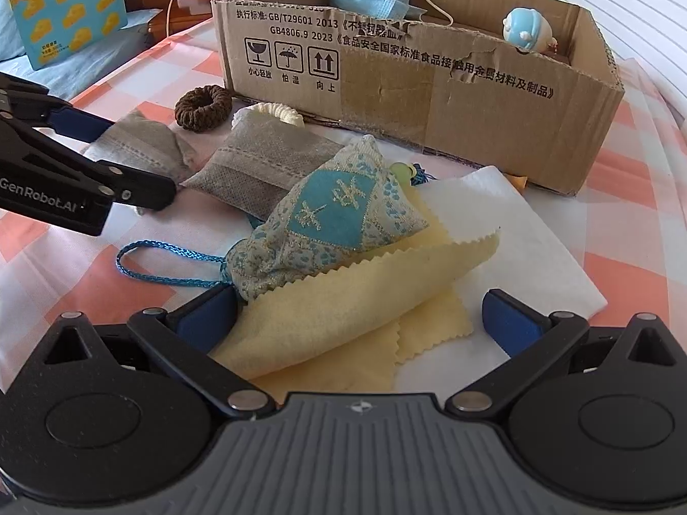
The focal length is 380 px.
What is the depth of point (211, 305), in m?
0.11
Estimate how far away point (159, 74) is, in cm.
30.5
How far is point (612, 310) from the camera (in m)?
0.15
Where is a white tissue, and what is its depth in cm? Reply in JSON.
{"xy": [517, 230], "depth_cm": 17.6}
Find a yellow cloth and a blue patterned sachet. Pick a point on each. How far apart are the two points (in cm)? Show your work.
Yellow cloth: pixel (354, 312), depth: about 12.5 cm
Blue patterned sachet: pixel (328, 220), depth: about 13.9 cm
Difference across the image: about 3.2 cm
Depth difference = 13.9 - 12.5 = 1.4 cm
Straight-line distance = sqrt(difference across the image^2 + depth difference^2) = sqrt(3.2^2 + 1.4^2) = 3.5 cm
